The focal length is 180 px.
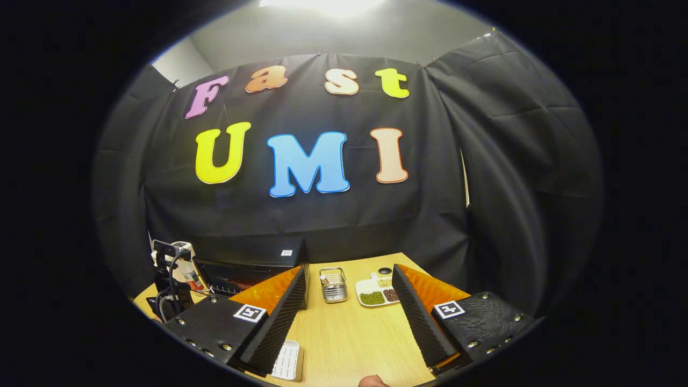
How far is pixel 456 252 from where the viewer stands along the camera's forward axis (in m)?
0.74

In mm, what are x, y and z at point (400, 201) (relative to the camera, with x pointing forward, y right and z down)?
(764, 247, 20)

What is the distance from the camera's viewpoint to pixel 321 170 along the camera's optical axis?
2.299 ft

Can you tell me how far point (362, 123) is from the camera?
73.3 cm

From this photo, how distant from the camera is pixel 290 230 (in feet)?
2.25

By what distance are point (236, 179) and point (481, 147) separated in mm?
1149

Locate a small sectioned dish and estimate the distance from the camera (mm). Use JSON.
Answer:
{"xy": [376, 293], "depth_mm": 442}

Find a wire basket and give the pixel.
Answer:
(333, 285)

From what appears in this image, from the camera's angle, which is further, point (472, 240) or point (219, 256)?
point (472, 240)

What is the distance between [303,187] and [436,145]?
2.278ft

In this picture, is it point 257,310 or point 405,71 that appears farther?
point 405,71

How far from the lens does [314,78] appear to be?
0.69 m

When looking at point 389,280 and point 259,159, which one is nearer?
point 389,280

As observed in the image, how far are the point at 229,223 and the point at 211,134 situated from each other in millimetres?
502

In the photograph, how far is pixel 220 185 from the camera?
622 mm

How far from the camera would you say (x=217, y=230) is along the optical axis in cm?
62.6

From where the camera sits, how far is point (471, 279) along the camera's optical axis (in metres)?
0.66

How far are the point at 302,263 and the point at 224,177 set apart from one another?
53.6cm

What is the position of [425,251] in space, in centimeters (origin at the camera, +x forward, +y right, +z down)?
(77.2, 40.4, 31.2)
